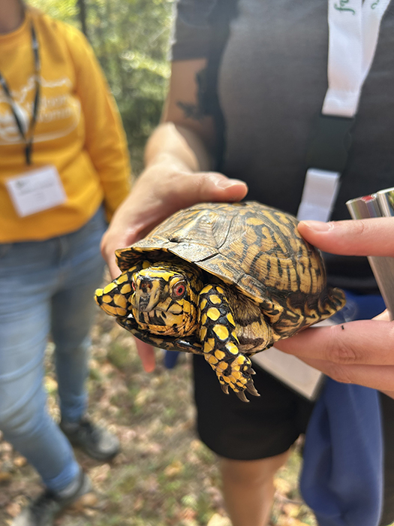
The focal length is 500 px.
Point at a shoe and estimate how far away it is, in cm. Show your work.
Position in the image: (91, 439)
Edge pixels: (60, 422), (118, 452)
Size in pixels = sqrt((118 - 60)^2 + (452 - 422)^2) = 65 px
Real size ≈ 14.5 cm
Depth = focal length * real size / size in pixels = 500 * 14.5 / 65 = 111.5 cm
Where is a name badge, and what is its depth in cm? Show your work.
Position in the image: (36, 190)
Edge pixels: (11, 198), (61, 182)
Size in pixels = sqrt((61 - 11)^2 + (198 - 182)^2) = 52 px
Real size ≈ 8.7 cm
Depth = focal length * real size / size in pixels = 500 * 8.7 / 52 = 83.7 cm
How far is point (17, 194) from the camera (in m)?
0.829
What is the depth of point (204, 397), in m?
0.753
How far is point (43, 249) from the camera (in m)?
0.863
